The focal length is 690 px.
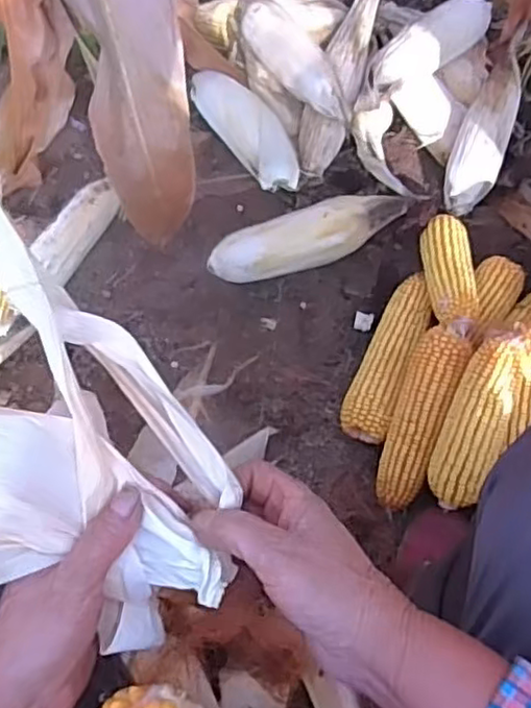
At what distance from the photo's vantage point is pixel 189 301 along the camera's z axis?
937mm

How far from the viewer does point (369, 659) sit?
33.3cm

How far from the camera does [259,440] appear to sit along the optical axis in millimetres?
858

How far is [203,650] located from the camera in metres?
0.570

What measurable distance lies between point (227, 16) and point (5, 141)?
398 millimetres

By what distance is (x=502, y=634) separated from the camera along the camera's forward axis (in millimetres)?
409

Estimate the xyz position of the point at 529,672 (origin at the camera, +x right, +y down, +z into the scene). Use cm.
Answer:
(12.3, 14.9, 32.9)

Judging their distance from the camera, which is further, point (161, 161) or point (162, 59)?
point (161, 161)

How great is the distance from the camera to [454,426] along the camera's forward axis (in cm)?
74.0

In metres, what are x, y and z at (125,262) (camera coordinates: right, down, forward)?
(-0.200, -0.132, 0.982)

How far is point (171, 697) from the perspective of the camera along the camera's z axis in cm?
36.5

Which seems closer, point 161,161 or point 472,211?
point 161,161

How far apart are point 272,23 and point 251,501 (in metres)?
0.803

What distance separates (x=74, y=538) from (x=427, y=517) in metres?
0.520

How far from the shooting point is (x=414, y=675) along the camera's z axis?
0.324m

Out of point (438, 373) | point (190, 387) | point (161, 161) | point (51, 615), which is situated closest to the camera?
point (51, 615)

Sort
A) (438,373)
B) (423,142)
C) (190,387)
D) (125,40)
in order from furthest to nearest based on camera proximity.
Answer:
(423,142), (190,387), (438,373), (125,40)

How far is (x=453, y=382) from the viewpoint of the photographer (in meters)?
0.755

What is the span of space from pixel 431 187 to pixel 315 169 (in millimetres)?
174

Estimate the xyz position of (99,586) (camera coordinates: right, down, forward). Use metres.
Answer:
(-0.086, 0.120, 0.361)

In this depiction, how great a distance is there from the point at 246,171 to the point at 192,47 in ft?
0.621

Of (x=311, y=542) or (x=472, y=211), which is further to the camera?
(x=472, y=211)

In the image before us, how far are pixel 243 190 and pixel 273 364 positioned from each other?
0.886 ft
